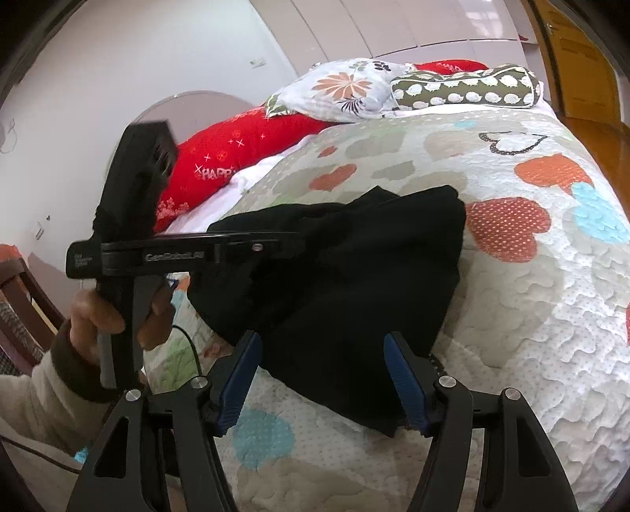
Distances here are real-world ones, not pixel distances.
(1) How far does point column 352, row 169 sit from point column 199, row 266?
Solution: Somewhere around 34.6 cm.
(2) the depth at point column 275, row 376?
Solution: Depth: 17.7 cm.
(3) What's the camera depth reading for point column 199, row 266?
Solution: Maybe 11.3 cm.
